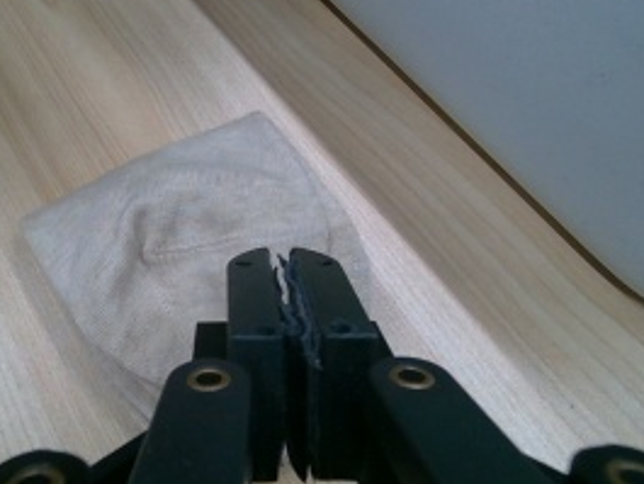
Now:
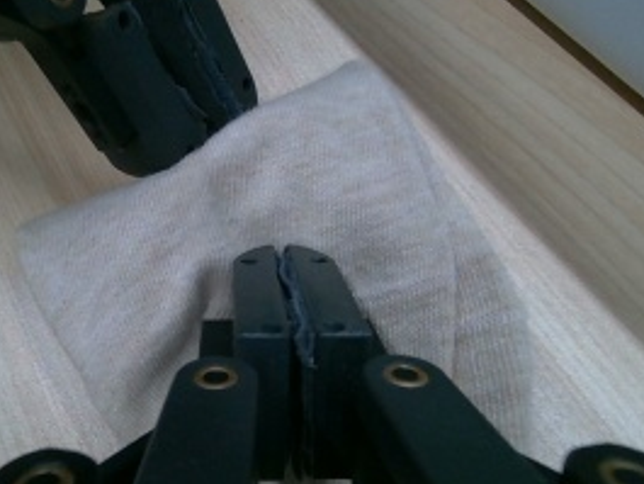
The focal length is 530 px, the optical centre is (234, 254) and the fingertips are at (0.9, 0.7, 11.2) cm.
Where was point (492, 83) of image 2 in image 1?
[364, 115]
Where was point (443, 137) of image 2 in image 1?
[328, 151]
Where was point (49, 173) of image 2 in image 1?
[33, 176]
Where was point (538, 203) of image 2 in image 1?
[391, 200]
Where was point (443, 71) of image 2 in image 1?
[330, 105]
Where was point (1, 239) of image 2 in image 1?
out of view
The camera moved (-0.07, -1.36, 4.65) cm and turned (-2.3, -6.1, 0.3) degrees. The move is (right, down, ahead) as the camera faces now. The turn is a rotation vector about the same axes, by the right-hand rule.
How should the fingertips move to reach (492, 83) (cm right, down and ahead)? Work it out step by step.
Same point in image 1: (364, 115)
Lens distortion: small
With the camera's turn undone = (364, 115) rotated by (2.3, 6.1, -0.3) degrees = (427, 86)
Disparity in x = 427 - 492 = -65 px
Pixels from centre = 427 - 234 = 193 px
Depth = (focal length · move right - pixels from centre · move ahead) / disparity = (530 · (-0.07) - 193 · 4.65) / (-65) = (-37.1 - 897.45) / (-65) = -934.55 / (-65) = 14.4 cm
Right of the camera = (x - centre x) · depth / focal length = (492 - 234) · 14.4 / 530 = 7.0 cm
Down from the camera = (y - centre y) · depth / focal length = (83 - 254) · 14.4 / 530 = -4.6 cm
Offset = (right, down, depth) - fingertips = (7.0, -4.6, 14.4) - (0.9, 0.7, 11.2) = (6.1, -5.3, 3.2) cm
Would the fingertips close on that exact spot? no
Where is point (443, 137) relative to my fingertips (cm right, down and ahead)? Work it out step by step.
Same point in image 1: (328, 151)
Lens distortion: small
With the camera's turn undone = (328, 151) rotated by (2.3, 6.1, -0.3) degrees = (388, 125)
Disparity in x = 388 - 443 = -55 px
Pixels from centre = 388 - 234 = 154 px
Depth = (focal length · move right - pixels from centre · move ahead) / disparity = (530 · (-0.07) - 154 · 4.65) / (-55) = (-37.1 - 716.1) / (-55) = -753.2 / (-55) = 13.7 cm
Right of the camera = (x - centre x) · depth / focal length = (443 - 234) · 13.7 / 530 = 5.4 cm
Down from the camera = (y - centre y) · depth / focal length = (137 - 254) · 13.7 / 530 = -3.0 cm
Offset = (right, down, depth) - fingertips = (5.4, -3.0, 13.7) - (0.9, 0.7, 11.2) = (4.5, -3.7, 2.5) cm
Would the fingertips close on that exact spot? no
